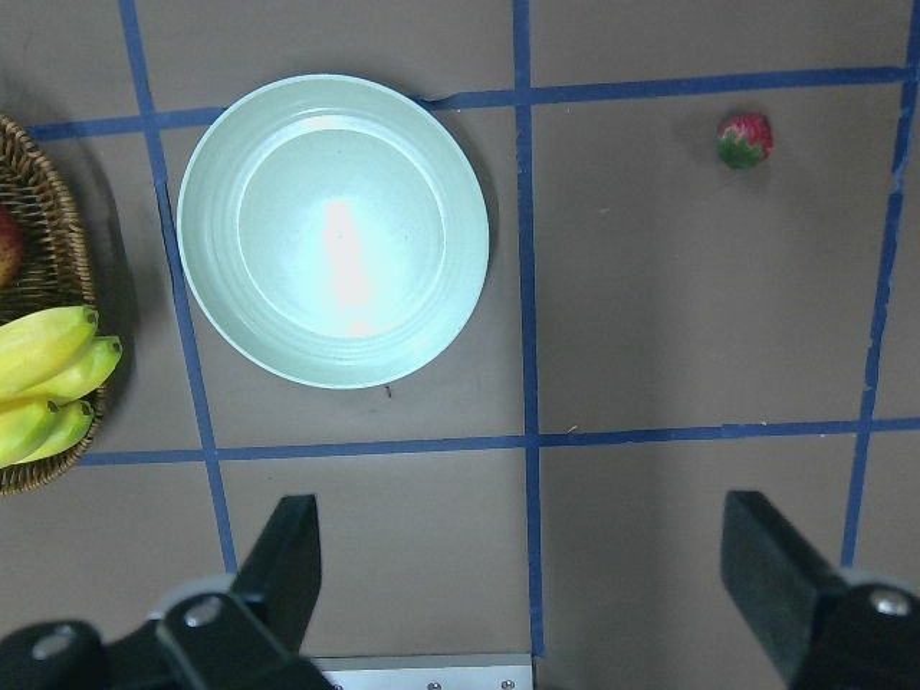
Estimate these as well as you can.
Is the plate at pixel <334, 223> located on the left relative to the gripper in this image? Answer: Yes
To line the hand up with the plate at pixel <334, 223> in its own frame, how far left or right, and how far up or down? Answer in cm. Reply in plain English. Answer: The sideways and vertical offset from the gripper's axis to the plate at pixel <334, 223> is 10.8 centimetres left and 5.7 centimetres up.
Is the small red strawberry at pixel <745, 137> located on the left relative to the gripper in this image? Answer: No
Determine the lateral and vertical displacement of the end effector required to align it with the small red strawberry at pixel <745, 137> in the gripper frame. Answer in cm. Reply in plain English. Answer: To line the gripper up with the small red strawberry at pixel <745, 137> in its own frame, it should move 14.4 centimetres right and 10.8 centimetres up.
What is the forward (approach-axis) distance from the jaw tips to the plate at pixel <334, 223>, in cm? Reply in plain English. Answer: Depth-wise, along the approach, the plate at pixel <334, 223> lies in front of the fingers by 29.5 centimetres.
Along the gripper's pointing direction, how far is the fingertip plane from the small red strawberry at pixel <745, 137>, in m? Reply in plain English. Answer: Along the tool axis, the small red strawberry at pixel <745, 137> sits beyond the tool tip by 0.268 metres.
